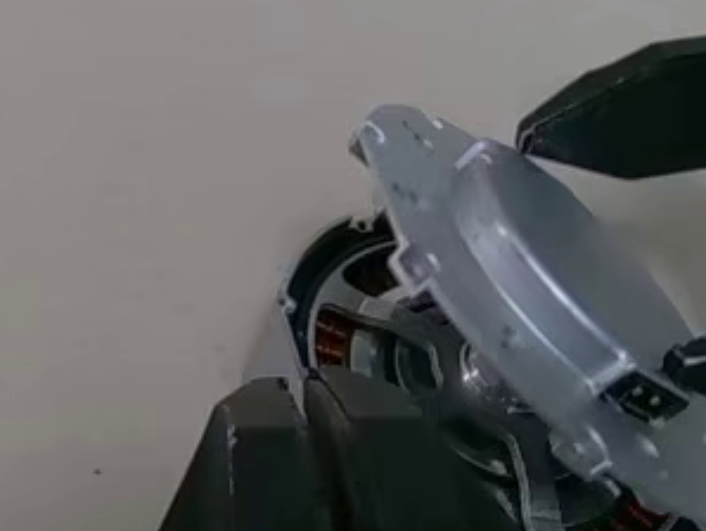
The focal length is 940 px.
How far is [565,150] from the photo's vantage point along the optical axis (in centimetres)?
20.5

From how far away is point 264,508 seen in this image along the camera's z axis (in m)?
0.07

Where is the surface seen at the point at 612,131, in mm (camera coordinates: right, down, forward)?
(53, -28, 206)

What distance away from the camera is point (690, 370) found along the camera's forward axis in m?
0.15

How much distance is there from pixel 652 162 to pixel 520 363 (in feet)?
0.29

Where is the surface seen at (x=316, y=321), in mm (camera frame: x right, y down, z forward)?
(-7, 10, 164)

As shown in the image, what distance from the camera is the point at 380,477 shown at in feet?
0.24

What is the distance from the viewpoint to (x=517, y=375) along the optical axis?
14.5 centimetres

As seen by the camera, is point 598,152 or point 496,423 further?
point 598,152

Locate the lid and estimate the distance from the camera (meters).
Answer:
[501,259], 0.146 meters

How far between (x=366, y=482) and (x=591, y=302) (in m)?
0.09

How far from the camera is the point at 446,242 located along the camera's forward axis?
0.487 ft

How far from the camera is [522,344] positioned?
0.15 meters

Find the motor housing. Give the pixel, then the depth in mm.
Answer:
(335, 344), 164 mm

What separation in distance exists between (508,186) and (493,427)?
0.04m

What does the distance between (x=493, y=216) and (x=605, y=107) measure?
6.5cm

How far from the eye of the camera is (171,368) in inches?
7.25
